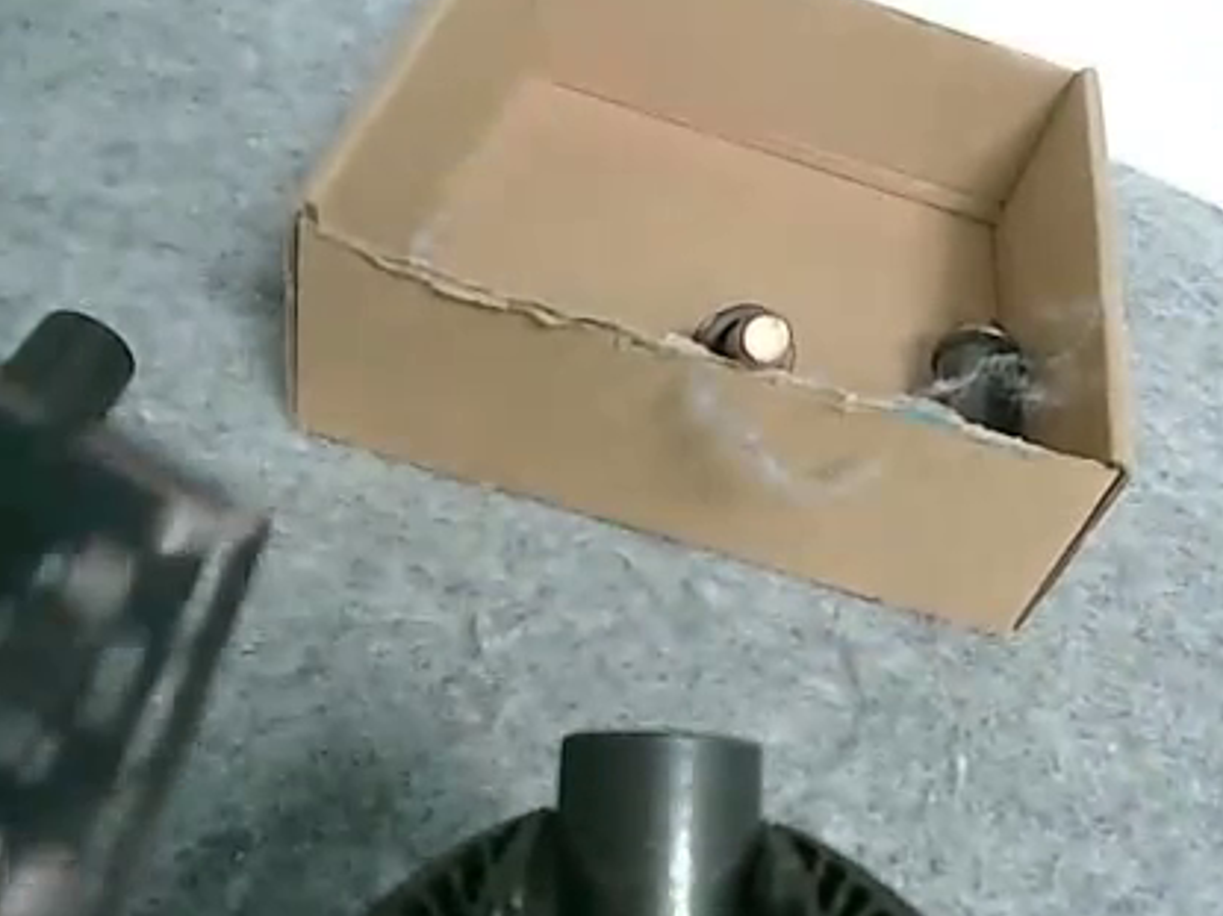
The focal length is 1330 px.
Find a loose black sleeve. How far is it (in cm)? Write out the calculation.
Position in the image: (66, 354)
Opposite edges: (31, 332), (117, 398)
Apparent span = √((117 − 31)² + (398 − 332)²) = 108 px
True span ≈ 1.8 cm
Distance = focal length × true span / apparent span = 1330 × 1.8 / 108 = 22.2 cm
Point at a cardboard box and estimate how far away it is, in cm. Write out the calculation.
Position in the image: (696, 469)
Opposite edges: (339, 133), (1124, 377)
Apparent span = √((1124 − 339)² + (377 − 133)²) = 822 px
True span ≈ 14.9 cm
Distance = focal length × true span / apparent span = 1330 × 14.9 / 822 = 24.1 cm
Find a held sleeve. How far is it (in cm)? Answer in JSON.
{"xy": [658, 820], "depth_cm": 12.1}
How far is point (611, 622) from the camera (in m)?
0.246
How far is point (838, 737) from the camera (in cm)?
24.3
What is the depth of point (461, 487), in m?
0.258
